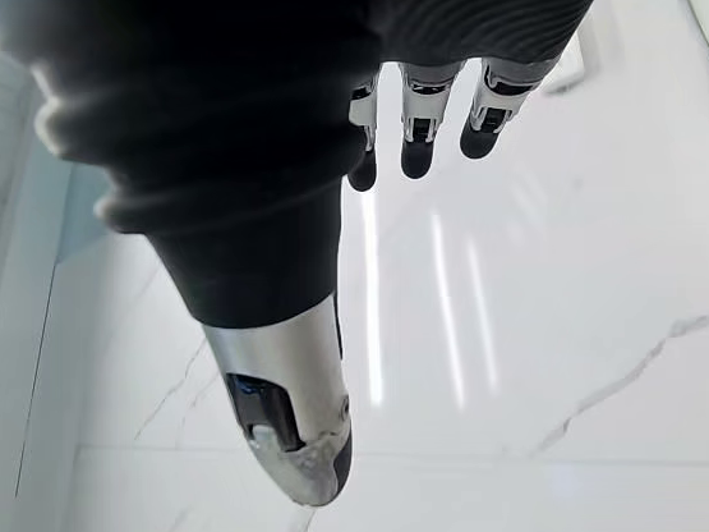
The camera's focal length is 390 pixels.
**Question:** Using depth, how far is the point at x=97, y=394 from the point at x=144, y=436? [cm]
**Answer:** 28.4

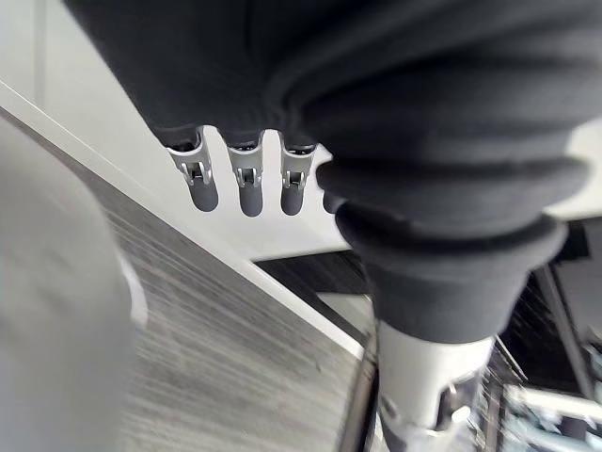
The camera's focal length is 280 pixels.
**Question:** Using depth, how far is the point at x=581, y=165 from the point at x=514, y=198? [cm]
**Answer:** 2.2

